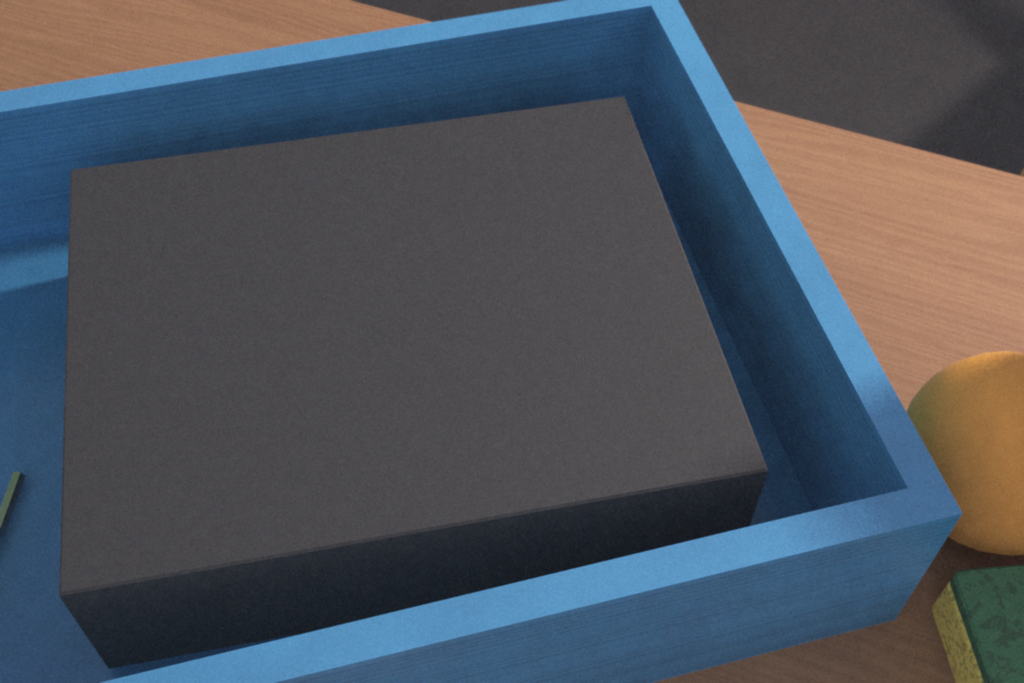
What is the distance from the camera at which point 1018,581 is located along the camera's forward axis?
390 millimetres

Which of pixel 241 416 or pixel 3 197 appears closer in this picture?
pixel 241 416

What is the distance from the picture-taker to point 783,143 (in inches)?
21.76

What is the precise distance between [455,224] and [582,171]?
0.181 feet

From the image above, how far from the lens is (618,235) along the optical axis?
0.437 metres

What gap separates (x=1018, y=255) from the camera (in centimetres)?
51.2

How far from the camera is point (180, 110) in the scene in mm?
474

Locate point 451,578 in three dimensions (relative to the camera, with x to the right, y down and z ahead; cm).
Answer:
(-2.0, 7.8, 39.3)

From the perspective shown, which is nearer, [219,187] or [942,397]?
[942,397]

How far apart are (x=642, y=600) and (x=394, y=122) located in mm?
252

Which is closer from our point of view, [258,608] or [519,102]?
[258,608]

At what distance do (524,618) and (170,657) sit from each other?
13.8cm

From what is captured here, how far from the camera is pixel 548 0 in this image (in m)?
2.076

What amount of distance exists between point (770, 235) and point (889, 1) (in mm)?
1841

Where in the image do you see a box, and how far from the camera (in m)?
(381,377), 0.398 m

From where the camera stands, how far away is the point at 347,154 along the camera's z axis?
0.461 m

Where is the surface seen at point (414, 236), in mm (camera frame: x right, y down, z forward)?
(-35, -38, 436)

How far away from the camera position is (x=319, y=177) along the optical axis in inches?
17.85
